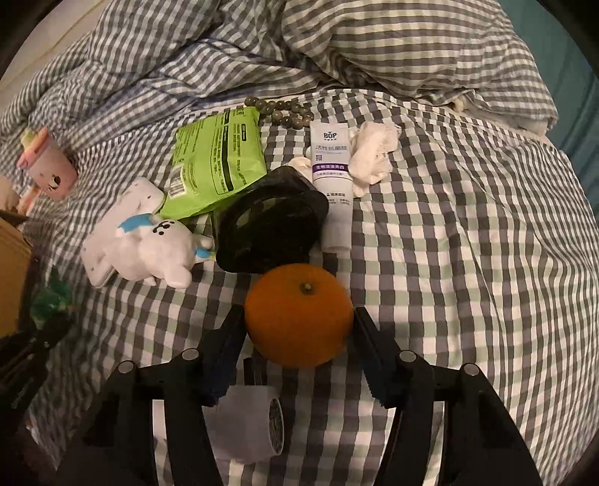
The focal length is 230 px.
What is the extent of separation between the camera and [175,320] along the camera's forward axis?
137 millimetres

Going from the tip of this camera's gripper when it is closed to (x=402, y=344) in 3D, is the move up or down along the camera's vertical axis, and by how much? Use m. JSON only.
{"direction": "down", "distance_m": 0.020}

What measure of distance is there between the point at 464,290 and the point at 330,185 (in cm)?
11.8

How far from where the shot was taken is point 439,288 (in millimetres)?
132

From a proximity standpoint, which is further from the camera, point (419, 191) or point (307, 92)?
point (307, 92)

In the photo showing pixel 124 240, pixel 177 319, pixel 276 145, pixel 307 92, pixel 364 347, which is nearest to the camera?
pixel 364 347

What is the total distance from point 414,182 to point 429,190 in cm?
1.4

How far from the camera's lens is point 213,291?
14.6 centimetres

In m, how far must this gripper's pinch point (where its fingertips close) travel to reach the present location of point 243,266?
0.044

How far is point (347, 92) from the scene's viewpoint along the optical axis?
21.6 centimetres

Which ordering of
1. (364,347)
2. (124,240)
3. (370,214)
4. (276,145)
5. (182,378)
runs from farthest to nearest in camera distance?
(276,145) → (370,214) → (124,240) → (364,347) → (182,378)

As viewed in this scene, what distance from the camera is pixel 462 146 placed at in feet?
0.632

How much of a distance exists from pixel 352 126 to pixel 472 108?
222mm

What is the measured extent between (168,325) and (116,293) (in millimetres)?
69

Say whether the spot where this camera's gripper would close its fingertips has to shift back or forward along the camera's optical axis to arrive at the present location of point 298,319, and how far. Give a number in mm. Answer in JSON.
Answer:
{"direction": "back", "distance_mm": 32}

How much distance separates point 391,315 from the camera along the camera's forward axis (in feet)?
0.423

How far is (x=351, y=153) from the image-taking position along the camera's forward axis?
0.533 ft

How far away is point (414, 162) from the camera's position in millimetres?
175

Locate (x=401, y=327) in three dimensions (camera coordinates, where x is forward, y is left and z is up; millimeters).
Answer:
(125, -61, -46)

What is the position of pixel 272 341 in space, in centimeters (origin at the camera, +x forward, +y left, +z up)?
(9.8, 1.2, -4.1)

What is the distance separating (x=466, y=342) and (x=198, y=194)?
213mm

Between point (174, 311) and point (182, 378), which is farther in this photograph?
point (174, 311)

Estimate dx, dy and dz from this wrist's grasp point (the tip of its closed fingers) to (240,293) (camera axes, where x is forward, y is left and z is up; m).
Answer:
(0.015, 0.039, 0.009)

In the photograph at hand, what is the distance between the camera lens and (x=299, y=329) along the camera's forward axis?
0.096 metres

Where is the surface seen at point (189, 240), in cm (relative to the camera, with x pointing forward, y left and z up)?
(13.4, 6.9, 0.7)

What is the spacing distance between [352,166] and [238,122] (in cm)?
11.5
